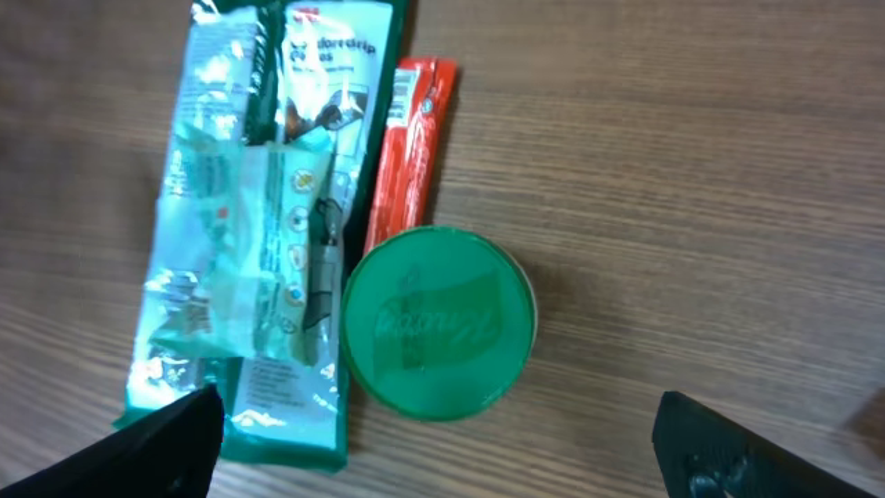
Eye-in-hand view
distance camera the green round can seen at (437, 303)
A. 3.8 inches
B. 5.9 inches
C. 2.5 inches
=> B. 5.9 inches
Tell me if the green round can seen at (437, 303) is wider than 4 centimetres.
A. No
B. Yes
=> B. Yes
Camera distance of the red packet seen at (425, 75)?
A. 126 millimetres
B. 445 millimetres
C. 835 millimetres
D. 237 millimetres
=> D. 237 millimetres
